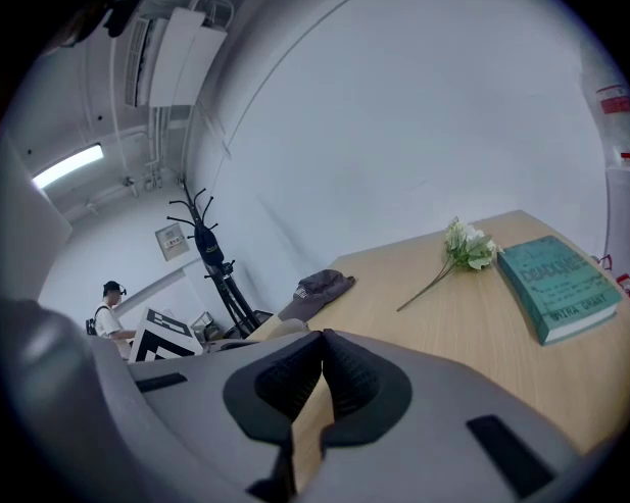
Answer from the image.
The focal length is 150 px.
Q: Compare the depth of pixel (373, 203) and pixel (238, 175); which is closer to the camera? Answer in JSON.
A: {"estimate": "pixel (373, 203)"}
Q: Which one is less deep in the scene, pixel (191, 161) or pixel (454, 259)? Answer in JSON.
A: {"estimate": "pixel (454, 259)"}
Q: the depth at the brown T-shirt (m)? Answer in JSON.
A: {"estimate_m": null}
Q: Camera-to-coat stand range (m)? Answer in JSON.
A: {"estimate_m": 0.98}
